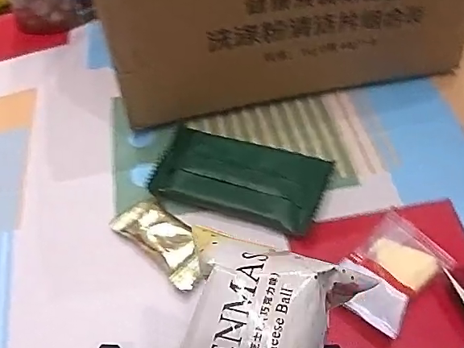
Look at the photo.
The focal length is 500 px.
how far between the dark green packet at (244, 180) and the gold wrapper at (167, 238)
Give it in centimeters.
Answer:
About 5.1 centimeters apart.
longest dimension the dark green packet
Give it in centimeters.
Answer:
Somewhere around 8.8 centimeters.
